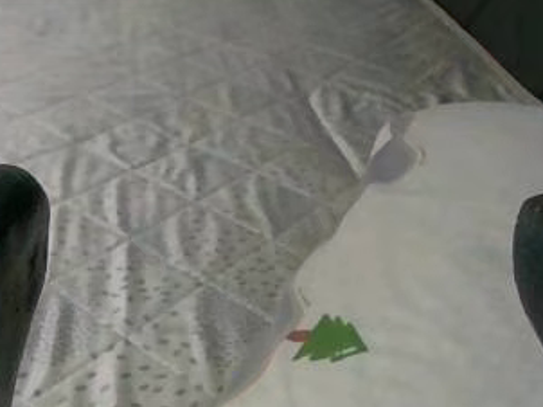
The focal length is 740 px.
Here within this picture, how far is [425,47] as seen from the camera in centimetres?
118.2

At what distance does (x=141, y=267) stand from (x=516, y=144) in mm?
346

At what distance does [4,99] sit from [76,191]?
0.242 metres

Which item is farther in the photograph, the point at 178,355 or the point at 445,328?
the point at 178,355

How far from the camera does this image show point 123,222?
0.735 m

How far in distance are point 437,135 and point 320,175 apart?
0.721 feet

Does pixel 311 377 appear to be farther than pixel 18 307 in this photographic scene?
Yes

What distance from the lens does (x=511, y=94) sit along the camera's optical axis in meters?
1.050

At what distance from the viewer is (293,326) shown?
1.542 ft

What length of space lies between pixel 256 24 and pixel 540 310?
1164 mm

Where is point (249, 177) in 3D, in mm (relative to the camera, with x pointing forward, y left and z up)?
(824, 25, 29)

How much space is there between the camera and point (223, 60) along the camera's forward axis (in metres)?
1.090

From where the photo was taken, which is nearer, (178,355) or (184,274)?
(178,355)

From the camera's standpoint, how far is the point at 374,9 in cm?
131.0

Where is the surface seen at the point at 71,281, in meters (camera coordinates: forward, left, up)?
(0.653, 0.180, -0.070)

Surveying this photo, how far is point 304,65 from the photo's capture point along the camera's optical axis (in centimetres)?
109.2

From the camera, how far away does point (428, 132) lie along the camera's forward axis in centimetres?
66.3

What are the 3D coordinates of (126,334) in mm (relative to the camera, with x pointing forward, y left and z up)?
(608, 120, -108)

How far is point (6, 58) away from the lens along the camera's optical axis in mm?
1036

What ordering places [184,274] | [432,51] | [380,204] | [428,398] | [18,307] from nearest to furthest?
[18,307], [428,398], [380,204], [184,274], [432,51]

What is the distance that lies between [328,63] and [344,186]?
0.335m

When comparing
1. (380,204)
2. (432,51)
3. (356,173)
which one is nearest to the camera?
(380,204)

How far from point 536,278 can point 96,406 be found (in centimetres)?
49.7
